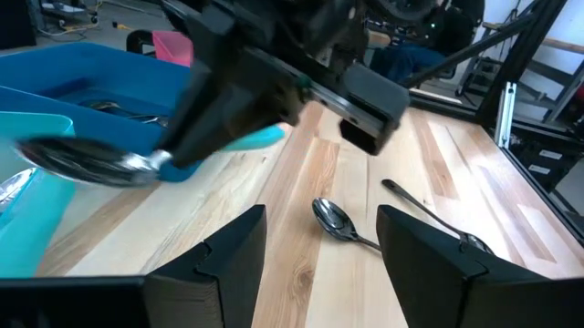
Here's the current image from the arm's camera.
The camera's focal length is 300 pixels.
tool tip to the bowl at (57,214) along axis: 10.7cm
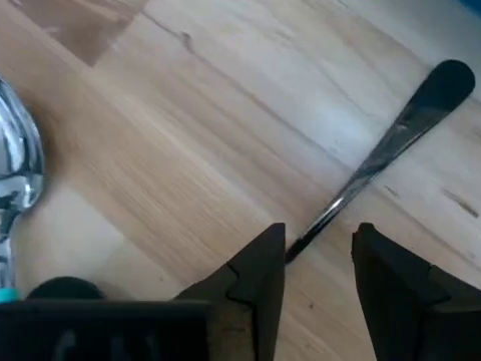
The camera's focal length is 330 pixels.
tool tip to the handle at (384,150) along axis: 3.0cm
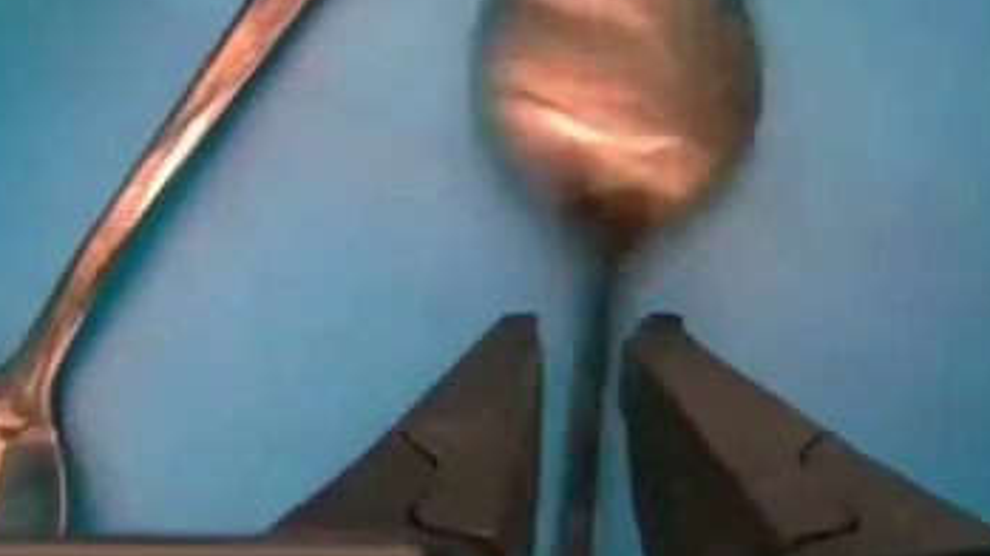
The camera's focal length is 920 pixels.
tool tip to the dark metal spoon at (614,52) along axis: 2.5cm
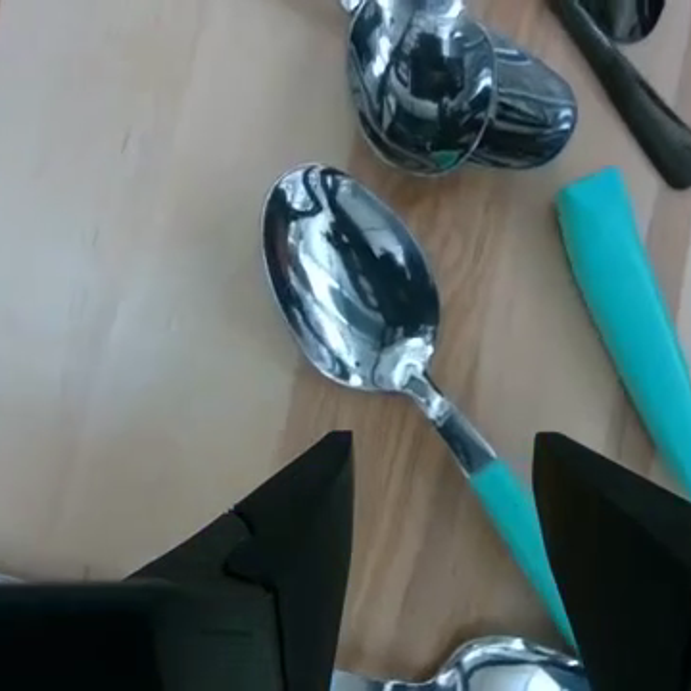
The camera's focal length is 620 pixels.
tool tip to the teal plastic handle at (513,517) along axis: 3.7cm
